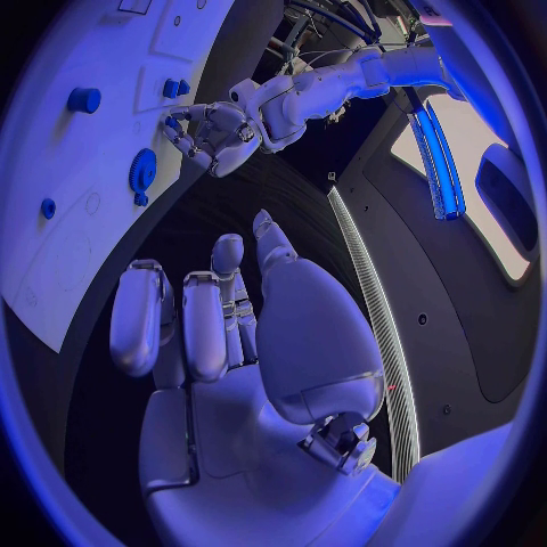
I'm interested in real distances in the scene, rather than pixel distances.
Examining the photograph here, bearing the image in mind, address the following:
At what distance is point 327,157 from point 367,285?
2076 mm

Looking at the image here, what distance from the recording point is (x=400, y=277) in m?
1.26

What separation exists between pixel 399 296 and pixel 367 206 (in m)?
1.20

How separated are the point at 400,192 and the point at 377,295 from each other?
3.604 ft

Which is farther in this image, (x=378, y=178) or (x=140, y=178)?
(x=378, y=178)

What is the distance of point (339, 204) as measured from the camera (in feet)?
8.44

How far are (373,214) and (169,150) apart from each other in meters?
2.31

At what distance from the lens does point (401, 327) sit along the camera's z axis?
1.12 meters

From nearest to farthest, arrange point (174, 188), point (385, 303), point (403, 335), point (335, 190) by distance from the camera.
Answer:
point (174, 188), point (403, 335), point (385, 303), point (335, 190)

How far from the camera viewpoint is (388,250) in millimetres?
1478

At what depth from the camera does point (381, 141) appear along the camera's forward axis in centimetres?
181.2

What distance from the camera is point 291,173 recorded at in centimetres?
228.0

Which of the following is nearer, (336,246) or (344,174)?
(336,246)

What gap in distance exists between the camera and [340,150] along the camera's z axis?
94.98 inches

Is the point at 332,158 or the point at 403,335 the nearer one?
the point at 403,335

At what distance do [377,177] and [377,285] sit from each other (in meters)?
1.35

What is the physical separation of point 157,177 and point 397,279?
6.288 feet

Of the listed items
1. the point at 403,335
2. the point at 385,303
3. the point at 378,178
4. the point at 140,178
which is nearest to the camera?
the point at 140,178

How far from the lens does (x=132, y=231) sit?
0.781 feet

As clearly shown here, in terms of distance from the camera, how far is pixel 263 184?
1.52 metres

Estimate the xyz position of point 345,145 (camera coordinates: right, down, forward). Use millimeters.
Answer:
(1467, -1951, 2337)

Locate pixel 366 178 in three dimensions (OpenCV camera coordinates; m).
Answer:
(1.582, -1.229, 2.025)

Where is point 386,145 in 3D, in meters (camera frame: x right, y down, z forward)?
(1.880, -1.629, 1.693)
